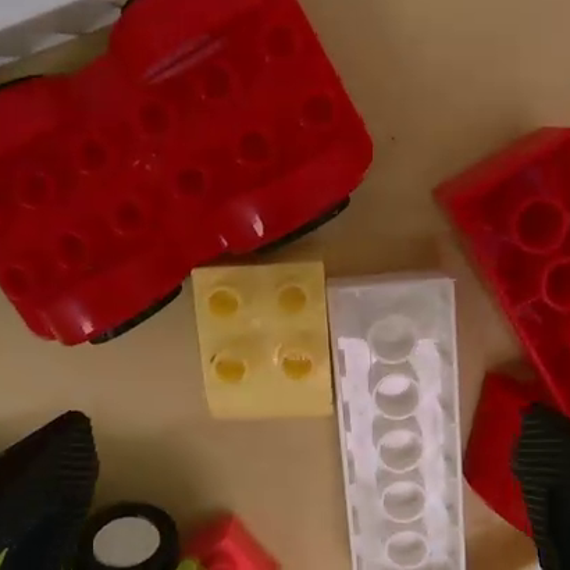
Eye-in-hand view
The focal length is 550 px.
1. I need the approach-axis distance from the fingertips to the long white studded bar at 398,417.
4 centimeters
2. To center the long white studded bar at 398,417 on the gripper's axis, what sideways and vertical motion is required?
right: 2 centimeters, down: 3 centimeters
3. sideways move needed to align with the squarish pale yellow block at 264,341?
left: 1 centimeter
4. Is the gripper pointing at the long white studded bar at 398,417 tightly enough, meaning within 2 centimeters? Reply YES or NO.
NO
